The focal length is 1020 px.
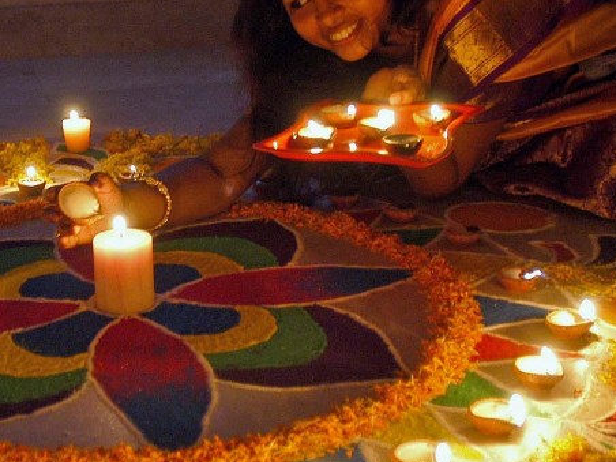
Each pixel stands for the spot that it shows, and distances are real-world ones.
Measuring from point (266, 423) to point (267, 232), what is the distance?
91cm

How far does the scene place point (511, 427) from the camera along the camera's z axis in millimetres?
1648

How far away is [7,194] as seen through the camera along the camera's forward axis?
9.39ft

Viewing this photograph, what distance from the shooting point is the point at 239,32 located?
2522 mm

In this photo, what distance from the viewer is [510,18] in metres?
2.46

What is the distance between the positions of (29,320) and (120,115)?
1.86 meters

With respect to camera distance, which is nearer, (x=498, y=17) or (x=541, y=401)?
(x=541, y=401)

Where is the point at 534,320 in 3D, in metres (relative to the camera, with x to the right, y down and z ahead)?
(0.44, 0.18, 2.07)

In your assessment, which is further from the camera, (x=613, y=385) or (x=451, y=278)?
(x=451, y=278)

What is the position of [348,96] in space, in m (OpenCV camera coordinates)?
(0.10, -0.34, 2.62)

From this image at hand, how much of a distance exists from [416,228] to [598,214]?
0.47m

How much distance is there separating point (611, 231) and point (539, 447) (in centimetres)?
108

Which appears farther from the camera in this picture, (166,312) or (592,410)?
(166,312)

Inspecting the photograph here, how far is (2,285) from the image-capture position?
7.31 ft

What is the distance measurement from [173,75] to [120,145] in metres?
1.31

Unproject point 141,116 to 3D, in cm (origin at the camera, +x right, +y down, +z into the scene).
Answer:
(-63, -43, 377)

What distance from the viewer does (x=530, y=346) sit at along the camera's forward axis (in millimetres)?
1968

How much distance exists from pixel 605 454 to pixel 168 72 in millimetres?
3385

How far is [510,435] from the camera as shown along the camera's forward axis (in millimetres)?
1656

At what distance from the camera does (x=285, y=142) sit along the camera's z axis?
2271mm

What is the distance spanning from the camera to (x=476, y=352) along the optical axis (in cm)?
194

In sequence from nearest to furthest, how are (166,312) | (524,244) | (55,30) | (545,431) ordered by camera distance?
(545,431) → (166,312) → (524,244) → (55,30)

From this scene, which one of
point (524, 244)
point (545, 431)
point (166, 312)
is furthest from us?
point (524, 244)
